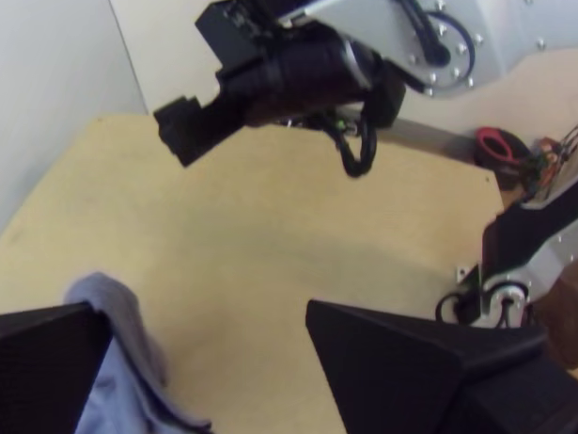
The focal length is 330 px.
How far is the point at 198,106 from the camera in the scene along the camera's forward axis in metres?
0.23

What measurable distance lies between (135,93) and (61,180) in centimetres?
50.1

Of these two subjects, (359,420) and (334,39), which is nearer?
(359,420)

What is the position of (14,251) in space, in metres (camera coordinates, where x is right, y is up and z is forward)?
(-0.404, -0.052, 0.355)

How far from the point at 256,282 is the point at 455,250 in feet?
0.85

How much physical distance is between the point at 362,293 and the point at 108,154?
17.79 inches

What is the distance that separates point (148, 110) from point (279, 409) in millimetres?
984

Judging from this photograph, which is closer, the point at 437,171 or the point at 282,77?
the point at 282,77

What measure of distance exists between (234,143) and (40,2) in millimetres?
530

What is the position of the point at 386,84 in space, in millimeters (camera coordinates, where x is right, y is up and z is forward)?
(66, 82, 189)

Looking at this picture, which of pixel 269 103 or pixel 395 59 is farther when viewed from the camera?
pixel 269 103

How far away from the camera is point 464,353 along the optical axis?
0.05 m

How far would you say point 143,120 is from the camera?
54.2 centimetres

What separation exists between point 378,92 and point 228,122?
11.3 centimetres

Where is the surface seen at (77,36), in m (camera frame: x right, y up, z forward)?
(-0.462, 0.437, 0.551)

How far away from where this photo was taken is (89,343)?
7.5 cm

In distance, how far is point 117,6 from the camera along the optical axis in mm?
645

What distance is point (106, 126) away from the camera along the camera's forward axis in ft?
1.76

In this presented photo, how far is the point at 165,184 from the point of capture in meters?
0.44

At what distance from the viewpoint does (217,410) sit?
26.3cm

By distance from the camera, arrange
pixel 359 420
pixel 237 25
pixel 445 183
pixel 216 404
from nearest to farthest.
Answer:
pixel 359 420, pixel 237 25, pixel 216 404, pixel 445 183

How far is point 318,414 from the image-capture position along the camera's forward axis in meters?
0.27

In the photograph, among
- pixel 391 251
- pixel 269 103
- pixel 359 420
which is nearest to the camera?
pixel 359 420
